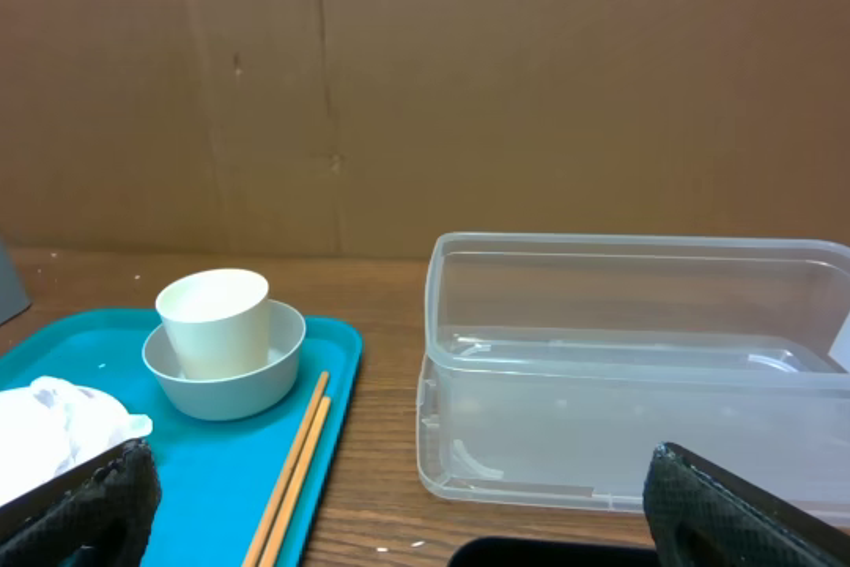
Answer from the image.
Compared with the jaws, the white cup at 211,306 is further to the left in the image.
The white cup at 211,306 is the target; the vertical direction the teal tray at 219,459 needs to travel in the image is up.
Relative to the gripper, the teal tray at 219,459 is on the left.
Seen from the camera, the offset of the bowl at 236,396 from the teal tray at 219,459 is 0.3 inches right, 1.6 inches up and 0.4 inches forward.
